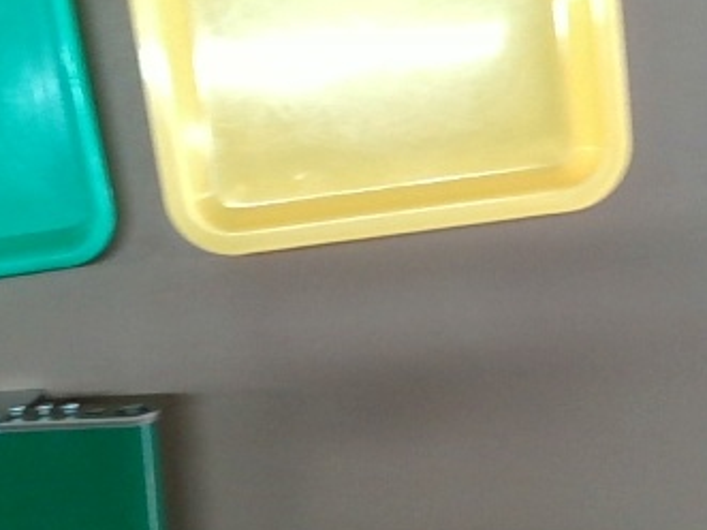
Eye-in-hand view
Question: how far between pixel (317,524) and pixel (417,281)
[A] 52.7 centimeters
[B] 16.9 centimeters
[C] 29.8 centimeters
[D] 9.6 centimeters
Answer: B

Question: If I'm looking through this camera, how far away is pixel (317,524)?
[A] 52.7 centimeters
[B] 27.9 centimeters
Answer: A

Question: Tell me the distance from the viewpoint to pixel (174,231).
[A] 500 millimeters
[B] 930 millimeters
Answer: A

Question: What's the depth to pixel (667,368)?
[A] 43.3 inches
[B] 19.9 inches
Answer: B

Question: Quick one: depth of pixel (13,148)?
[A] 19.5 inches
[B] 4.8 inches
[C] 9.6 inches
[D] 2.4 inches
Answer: A

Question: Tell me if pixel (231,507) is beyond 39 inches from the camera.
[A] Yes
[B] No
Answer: B

